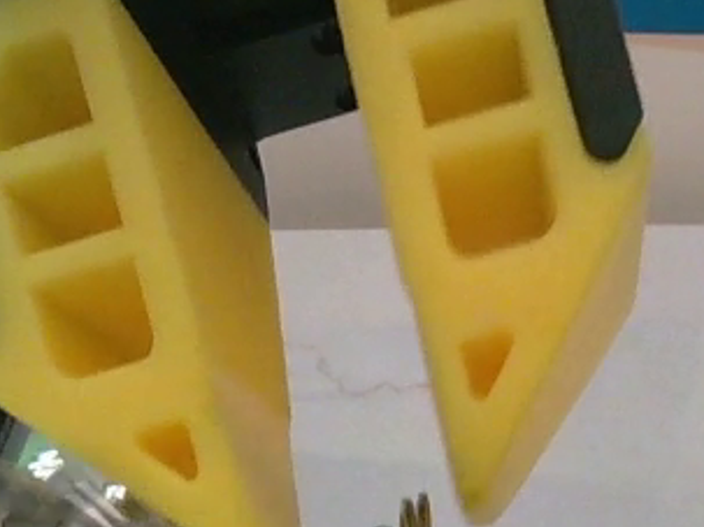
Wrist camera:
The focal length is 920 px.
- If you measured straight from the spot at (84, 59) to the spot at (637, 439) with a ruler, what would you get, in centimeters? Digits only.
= 39.6
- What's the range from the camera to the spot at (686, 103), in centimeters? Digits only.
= 70.3
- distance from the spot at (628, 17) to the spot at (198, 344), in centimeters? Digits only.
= 65.4
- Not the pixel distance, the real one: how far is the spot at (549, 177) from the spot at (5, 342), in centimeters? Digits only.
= 5.4
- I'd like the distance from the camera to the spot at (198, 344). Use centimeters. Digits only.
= 8.8
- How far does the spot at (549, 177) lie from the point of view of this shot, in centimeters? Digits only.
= 8.4
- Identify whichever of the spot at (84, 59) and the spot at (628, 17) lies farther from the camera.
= spot at (628, 17)
